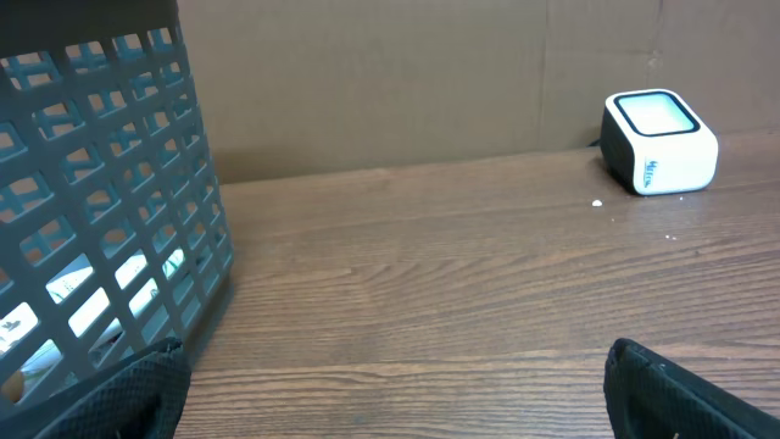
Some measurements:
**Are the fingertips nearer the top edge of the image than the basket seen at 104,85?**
No.

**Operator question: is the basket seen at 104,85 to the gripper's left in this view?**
Yes.

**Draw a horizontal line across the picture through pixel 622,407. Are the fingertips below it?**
No.

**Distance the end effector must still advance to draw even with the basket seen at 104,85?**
16.1 cm.

